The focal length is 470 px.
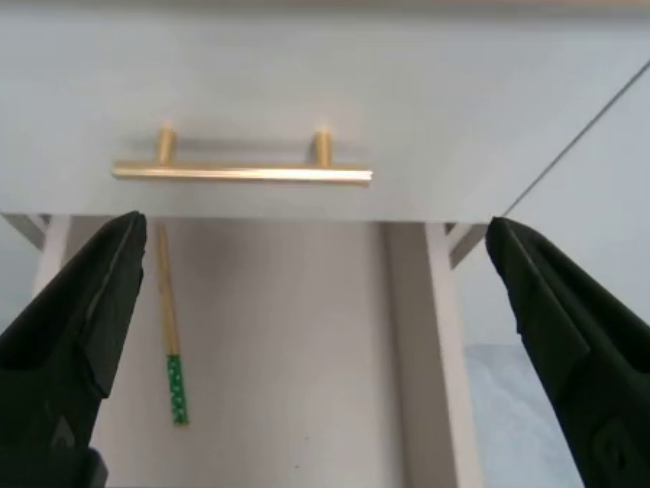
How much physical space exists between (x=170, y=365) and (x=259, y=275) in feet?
0.48

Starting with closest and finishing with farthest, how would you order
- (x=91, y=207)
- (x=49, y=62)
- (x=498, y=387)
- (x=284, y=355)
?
1. (x=49, y=62)
2. (x=91, y=207)
3. (x=284, y=355)
4. (x=498, y=387)

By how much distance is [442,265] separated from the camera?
440 mm

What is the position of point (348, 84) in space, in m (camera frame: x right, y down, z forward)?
(0.013, -0.092, 0.274)

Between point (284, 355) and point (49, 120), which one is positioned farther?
point (284, 355)

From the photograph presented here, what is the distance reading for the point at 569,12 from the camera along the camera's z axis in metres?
0.24

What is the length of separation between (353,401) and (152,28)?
42.8cm

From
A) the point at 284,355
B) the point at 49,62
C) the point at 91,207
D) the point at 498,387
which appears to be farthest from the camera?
the point at 498,387

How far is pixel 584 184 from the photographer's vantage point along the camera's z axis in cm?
40.3

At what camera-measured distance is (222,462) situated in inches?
19.13

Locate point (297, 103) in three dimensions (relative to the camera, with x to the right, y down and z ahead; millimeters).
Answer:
(-17, -85, 284)

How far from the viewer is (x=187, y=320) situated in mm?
540

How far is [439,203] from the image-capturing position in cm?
41.1

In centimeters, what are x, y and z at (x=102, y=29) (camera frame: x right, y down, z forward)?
(-10.9, -10.5, 22.0)

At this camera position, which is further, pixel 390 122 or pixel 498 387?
pixel 498 387

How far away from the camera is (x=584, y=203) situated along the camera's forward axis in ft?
1.41

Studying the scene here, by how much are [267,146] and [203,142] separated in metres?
0.04

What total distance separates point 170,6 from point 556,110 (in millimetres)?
241

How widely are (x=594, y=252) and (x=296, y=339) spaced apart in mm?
338

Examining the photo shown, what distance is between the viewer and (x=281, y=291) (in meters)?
0.57

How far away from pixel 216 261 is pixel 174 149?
0.906 feet

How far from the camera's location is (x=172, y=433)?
0.49m

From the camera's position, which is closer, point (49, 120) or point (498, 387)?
point (49, 120)
